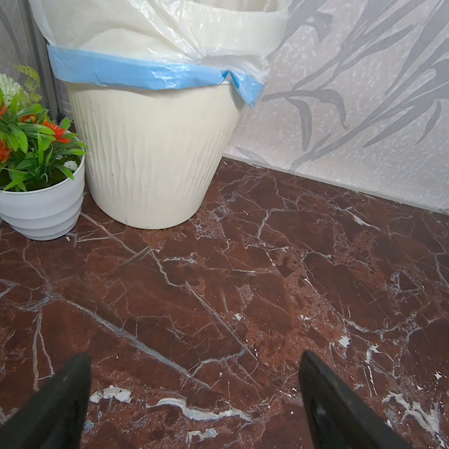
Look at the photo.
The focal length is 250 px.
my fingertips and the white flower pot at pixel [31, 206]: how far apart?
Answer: 29.4 centimeters.
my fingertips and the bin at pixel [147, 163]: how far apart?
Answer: 26.0 centimeters.
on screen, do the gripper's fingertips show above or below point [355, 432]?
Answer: Above.
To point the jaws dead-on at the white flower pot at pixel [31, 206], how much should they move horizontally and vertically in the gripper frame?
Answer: Left by 19.2 centimeters and down by 3.1 centimeters.
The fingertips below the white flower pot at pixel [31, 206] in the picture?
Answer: Yes.
